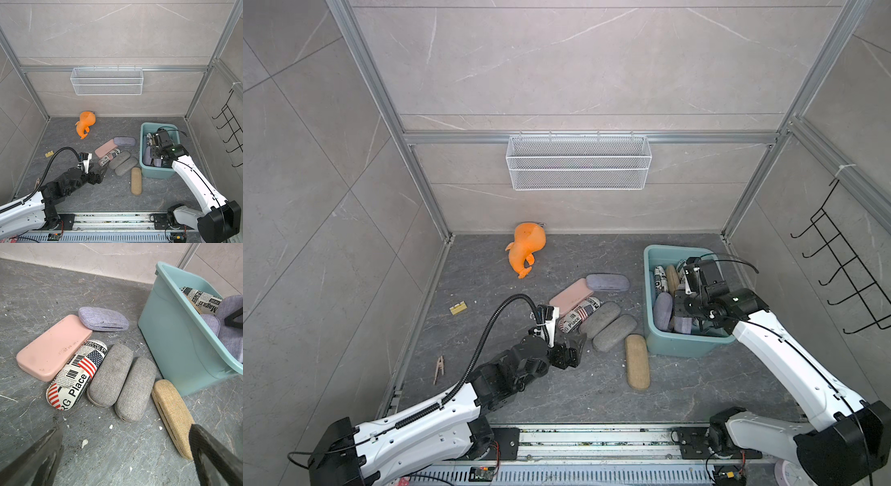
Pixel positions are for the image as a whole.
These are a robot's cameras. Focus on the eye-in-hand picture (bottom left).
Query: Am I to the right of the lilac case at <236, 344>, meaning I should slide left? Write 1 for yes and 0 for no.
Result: 0
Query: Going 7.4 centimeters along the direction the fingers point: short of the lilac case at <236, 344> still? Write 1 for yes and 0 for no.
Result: 1
